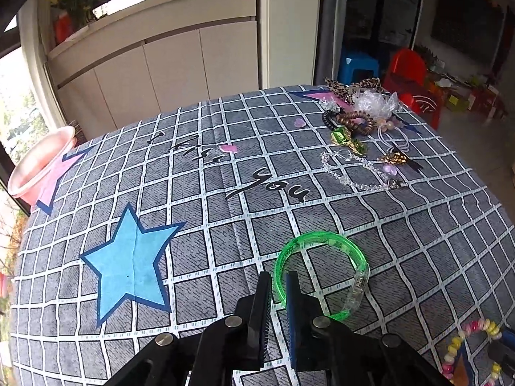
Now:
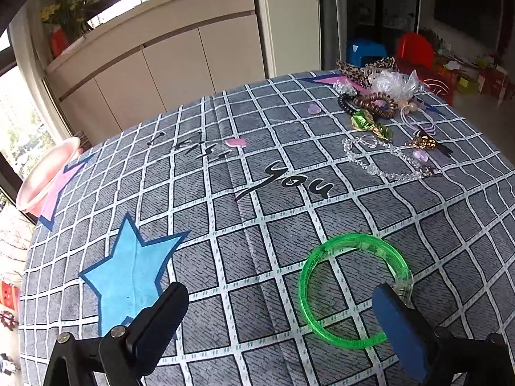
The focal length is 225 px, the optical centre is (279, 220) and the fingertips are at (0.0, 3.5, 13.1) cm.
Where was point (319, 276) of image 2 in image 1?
[292, 264]
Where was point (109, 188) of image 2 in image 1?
[110, 179]
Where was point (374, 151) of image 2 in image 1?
[348, 164]
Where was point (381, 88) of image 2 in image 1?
[362, 107]
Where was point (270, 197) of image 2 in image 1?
[255, 198]
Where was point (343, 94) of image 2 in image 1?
[327, 111]
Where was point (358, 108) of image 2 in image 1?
[339, 125]
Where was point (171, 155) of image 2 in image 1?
[170, 154]
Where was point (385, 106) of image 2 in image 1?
[364, 124]
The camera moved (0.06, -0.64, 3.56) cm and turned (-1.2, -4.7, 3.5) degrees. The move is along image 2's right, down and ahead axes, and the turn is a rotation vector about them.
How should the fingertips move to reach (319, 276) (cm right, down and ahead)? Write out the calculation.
In image 1: (292, 264)
Lens distortion: small
Without the rotation = (292, 264) rotated by (1.2, 4.7, -3.5) degrees = (313, 258)
Disparity in y = 258 - 276 = -18 px
Pixels from centre = 258 - 220 = 38 px
Depth = (focal length × move down - pixels from centre × move ahead) / disparity = (225 × (-0.64) - 38 × 3.56) / (-18) = (-144 - 135.28) / (-18) = -279.28 / (-18) = 15.5 cm
Right of the camera = (x - centre x) × depth / focal length = (319 - 279) × 15.5 / 225 = 2.8 cm
Down from the camera = (y - centre y) × depth / focal length = (276 - 220) × 15.5 / 225 = 3.9 cm
From the fingertips = (right, down, depth) - fingertips = (2.8, 3.9, 15.5) - (0.0, 3.5, 13.1) = (2.8, 0.4, 2.4) cm
Between the fingers? no
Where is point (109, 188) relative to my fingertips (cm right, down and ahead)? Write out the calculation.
In image 1: (110, 179)
Lens distortion: too large to triangulate
Depth by eye ≈ 22.0 cm
Right of the camera ≈ -21.5 cm
Down from the camera ≈ -4.1 cm
From the fingertips = (right, down, depth) - fingertips = (-21.5, -4.1, 22.0) - (0.0, 3.5, 13.1) = (-21.5, -7.6, 8.9) cm
Between the fingers? no
